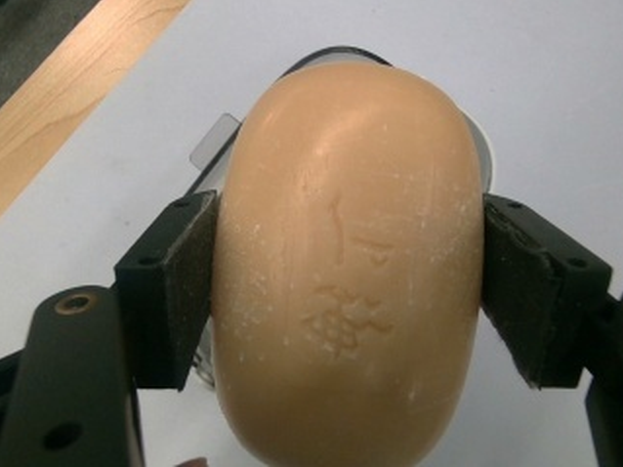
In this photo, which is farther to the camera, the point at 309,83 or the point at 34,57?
the point at 34,57

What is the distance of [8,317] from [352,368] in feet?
0.637

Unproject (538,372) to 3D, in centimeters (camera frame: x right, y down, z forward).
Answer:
(4.2, 2.6, 7.8)

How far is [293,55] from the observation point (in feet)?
0.694

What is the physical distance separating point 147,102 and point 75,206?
0.062m

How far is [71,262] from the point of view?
20.2 centimetres

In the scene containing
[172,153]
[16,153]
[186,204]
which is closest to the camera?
[186,204]

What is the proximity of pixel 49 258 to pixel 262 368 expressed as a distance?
0.170 metres

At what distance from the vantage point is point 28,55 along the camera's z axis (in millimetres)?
962

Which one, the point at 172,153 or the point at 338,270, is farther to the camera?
the point at 172,153

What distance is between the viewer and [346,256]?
0.252 ft

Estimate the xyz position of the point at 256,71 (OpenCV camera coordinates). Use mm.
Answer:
(-27, -81, 212)

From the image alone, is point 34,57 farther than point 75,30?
Yes

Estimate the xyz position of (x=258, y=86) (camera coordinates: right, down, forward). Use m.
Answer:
(-0.026, -0.073, 0.210)

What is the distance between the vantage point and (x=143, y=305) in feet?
0.242

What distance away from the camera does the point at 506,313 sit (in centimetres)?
8.7

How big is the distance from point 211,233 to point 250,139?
0.023m

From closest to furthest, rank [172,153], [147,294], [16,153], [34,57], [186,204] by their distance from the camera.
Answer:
[147,294] → [186,204] → [172,153] → [16,153] → [34,57]

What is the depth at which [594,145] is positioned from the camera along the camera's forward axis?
18.9cm

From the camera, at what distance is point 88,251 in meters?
0.202

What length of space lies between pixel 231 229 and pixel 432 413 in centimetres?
5.4

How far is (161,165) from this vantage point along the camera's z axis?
207 mm

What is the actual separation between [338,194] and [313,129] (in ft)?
0.047
